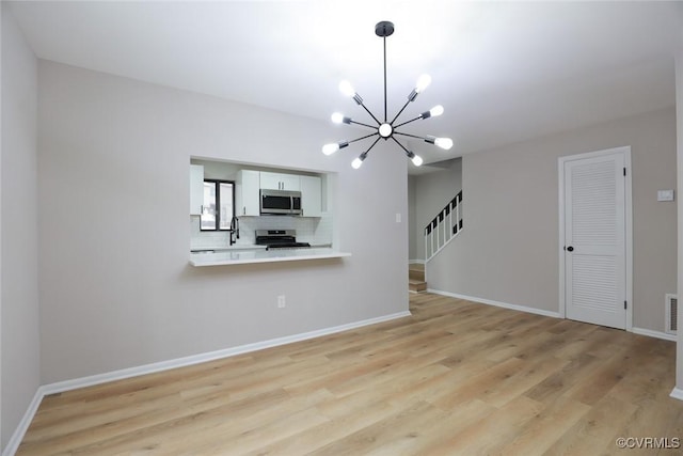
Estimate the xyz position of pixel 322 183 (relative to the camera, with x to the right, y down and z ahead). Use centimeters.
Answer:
(-34, -83, 602)

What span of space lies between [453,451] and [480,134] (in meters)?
3.78

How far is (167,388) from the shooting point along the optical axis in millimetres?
2488

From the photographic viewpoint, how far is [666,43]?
226 centimetres

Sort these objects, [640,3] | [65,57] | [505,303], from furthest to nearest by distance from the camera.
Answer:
[505,303] → [65,57] → [640,3]

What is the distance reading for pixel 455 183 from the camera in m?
7.49

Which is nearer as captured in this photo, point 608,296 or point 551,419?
point 551,419

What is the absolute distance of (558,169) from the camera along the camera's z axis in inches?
171

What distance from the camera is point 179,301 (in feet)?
9.54

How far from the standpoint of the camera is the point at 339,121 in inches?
88.2

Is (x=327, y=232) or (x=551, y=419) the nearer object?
(x=551, y=419)

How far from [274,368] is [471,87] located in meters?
3.03

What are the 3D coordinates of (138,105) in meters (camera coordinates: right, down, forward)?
(-1.72, -1.04, 2.75)

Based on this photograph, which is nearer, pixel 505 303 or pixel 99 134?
pixel 99 134

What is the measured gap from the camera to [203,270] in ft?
9.94

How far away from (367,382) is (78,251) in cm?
246

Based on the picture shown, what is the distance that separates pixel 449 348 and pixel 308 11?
10.2ft

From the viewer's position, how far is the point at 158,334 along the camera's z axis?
2.80m

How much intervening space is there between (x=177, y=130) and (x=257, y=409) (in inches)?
94.2

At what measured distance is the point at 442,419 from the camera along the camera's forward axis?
2068mm

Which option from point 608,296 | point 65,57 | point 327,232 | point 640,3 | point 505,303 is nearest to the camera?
point 640,3

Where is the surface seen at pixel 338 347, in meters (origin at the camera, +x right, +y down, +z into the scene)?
(-0.03, 1.22, 3.32)

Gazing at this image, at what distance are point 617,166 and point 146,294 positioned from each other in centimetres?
519
